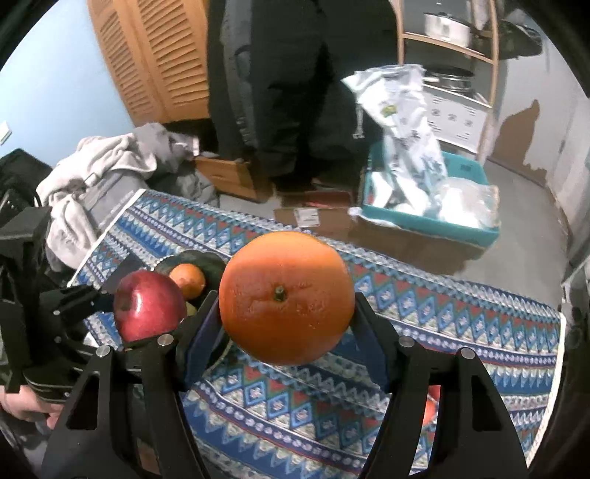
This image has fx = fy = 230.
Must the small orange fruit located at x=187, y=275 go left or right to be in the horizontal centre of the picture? right
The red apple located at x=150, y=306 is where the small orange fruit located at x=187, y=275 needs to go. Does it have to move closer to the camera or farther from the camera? closer
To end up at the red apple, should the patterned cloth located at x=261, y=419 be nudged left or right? left
